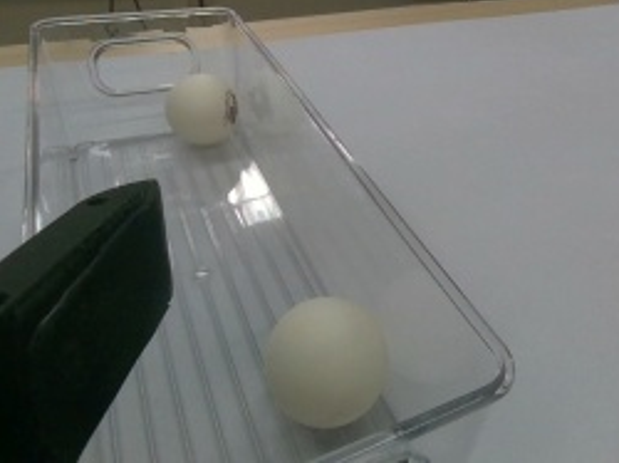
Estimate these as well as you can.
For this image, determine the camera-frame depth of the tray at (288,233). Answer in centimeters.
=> around 26.0 cm
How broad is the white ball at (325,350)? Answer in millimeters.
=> around 37 mm
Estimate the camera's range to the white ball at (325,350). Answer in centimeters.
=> around 16.2 cm
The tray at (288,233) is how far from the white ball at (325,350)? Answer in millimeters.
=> around 103 mm
